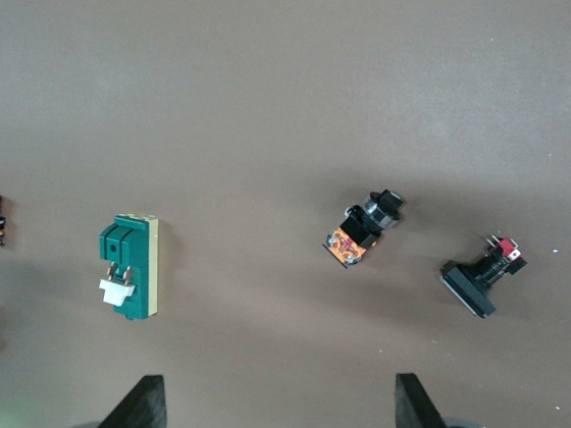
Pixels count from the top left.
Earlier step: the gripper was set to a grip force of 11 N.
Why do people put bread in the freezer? Freezing keeps bread from going mouldy, so it lasts longer.
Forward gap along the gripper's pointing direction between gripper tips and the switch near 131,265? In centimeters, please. 27.5 cm
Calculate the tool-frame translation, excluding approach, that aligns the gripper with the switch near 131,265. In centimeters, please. left 18.1 cm; up 0.4 cm
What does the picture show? A few small electrical-looking parts, including a green block-shaped one, lie spread out on a plain grey-brown surface, with two dark gripper fingers at the bottom edge.
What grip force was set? 11 N
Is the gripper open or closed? It's open.
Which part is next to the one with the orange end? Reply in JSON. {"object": "black part with a red piece", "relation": "next to", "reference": "part with the orange end"}
